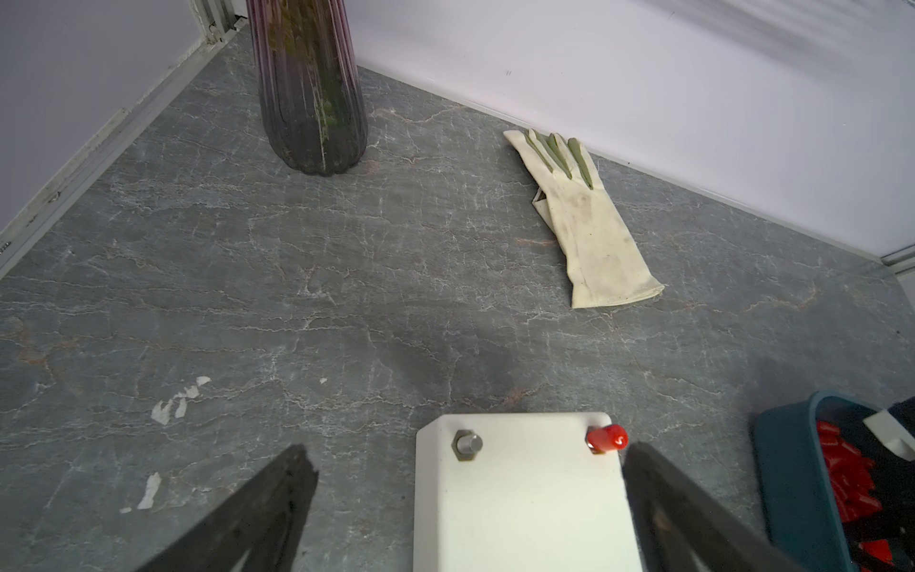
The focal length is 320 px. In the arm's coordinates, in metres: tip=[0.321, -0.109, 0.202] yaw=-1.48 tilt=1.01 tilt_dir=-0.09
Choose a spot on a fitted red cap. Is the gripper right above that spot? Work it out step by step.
Fitted red cap: at (606, 438)
Spot straight below the gripper: (396, 470)
Gap right in the picture ≈ 0.101 m
Gap up in the picture ≈ 0.013 m
Picture right, in the arm's axes = (cos(yaw), sin(yaw)) = (cos(-1.48), sin(-1.48)) = (0.091, -0.996)
Picture up, in the arm's axes = (-sin(yaw), cos(yaw)) = (0.996, 0.091)
Move = gap right × picture right + gap up × picture up = 0.101 × (0.091, -0.996) + 0.013 × (0.996, 0.091) = (0.022, -0.099) m
New position = tip + move = (0.321, -0.109) + (0.022, -0.099) = (0.343, -0.208) m
Distance to move = √(0.022² + (-0.099)²) = 0.101 m
Lined up (within 0.02 m)? 0.101 ≥ 0.02, so no
